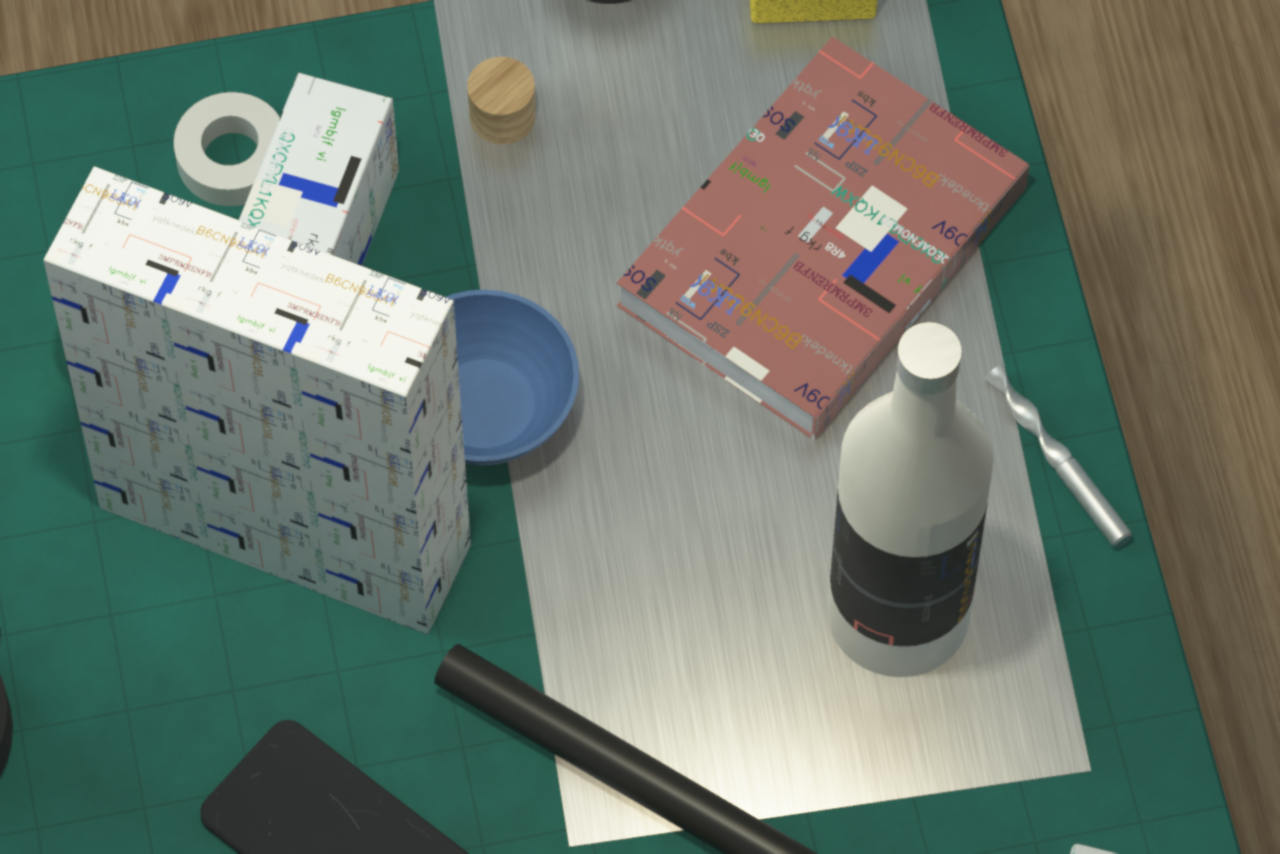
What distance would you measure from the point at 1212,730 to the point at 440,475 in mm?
1224

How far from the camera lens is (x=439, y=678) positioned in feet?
8.300

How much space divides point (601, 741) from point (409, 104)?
0.413 m

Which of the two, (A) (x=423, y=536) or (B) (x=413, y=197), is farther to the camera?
(B) (x=413, y=197)

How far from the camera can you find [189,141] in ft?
8.776

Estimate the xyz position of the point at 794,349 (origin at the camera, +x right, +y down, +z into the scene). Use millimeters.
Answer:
(83, -42, 2607)

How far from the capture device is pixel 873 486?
2.379 m

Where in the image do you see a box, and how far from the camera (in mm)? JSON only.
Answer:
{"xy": [264, 398], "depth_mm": 2381}

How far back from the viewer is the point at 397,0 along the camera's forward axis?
12.530 feet

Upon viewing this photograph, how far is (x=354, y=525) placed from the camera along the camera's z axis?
8.115 ft

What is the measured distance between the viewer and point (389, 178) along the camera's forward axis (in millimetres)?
2668

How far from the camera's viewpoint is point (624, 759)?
2.502m

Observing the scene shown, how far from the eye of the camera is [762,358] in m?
2.605

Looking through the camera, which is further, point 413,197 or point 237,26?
point 237,26

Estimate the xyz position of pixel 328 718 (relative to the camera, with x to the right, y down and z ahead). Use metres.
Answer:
(-0.164, 0.153, 2.540)

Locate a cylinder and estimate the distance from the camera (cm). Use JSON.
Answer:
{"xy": [501, 100], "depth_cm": 267.1}

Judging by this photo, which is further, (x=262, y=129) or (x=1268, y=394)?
(x=1268, y=394)

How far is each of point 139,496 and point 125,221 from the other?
0.246 meters

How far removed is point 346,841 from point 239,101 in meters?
0.443
